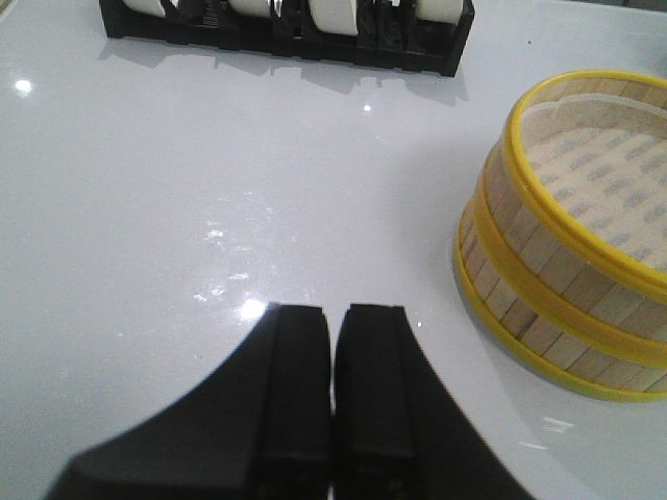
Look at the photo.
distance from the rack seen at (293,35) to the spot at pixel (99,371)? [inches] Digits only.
16.3
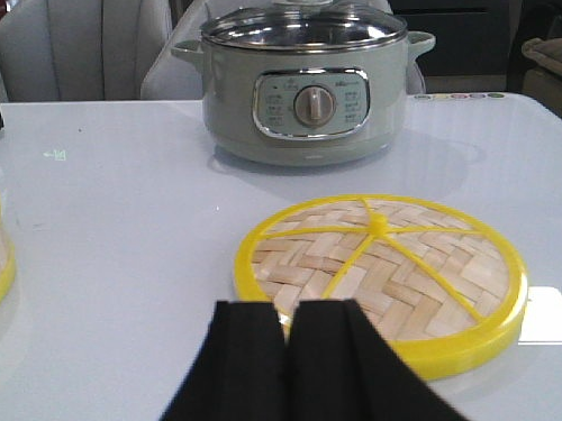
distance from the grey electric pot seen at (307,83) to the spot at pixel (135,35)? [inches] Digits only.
40.4
